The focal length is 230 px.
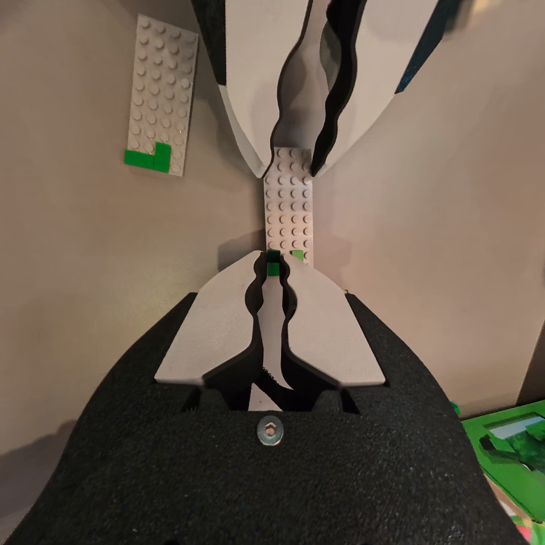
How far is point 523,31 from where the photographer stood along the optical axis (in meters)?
0.171

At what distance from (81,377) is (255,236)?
15.3cm

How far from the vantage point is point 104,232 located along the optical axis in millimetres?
144

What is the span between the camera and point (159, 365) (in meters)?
0.067

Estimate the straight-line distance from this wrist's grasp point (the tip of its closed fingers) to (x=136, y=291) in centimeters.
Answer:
9.4

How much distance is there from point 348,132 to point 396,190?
0.270 ft

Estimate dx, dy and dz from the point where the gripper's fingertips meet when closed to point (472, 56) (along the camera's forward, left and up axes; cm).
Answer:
(2.4, -14.6, 14.8)

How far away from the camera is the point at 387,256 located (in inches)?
7.19

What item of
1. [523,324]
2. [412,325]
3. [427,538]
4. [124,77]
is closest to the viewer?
[427,538]

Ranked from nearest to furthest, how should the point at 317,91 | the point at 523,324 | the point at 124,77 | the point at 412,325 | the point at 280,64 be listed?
1. the point at 280,64
2. the point at 124,77
3. the point at 317,91
4. the point at 412,325
5. the point at 523,324

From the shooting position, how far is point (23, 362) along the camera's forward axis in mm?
147

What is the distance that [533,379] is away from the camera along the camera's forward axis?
0.235 metres

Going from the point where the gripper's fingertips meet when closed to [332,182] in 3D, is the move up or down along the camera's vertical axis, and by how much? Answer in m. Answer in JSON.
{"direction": "up", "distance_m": 0.055}

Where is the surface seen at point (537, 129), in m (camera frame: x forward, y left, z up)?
(0.187, -0.217, 0.117)

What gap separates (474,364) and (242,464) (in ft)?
0.880

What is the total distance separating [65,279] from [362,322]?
0.175 meters

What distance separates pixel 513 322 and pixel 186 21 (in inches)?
13.82

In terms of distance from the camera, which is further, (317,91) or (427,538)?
(317,91)

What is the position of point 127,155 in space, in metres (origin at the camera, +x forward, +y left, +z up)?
(0.135, 0.085, 0.069)

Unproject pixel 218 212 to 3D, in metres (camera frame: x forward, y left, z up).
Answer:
(0.154, 0.036, 0.041)

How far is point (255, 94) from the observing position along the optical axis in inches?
3.70

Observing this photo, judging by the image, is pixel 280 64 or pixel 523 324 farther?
pixel 523 324

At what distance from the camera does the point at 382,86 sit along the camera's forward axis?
0.323ft

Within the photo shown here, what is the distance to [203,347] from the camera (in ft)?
0.237

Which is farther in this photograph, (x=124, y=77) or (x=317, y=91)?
(x=317, y=91)

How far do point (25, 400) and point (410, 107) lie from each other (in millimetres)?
333

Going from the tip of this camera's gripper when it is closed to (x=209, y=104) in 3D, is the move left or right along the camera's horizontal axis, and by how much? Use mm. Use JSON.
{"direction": "left", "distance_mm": 40}
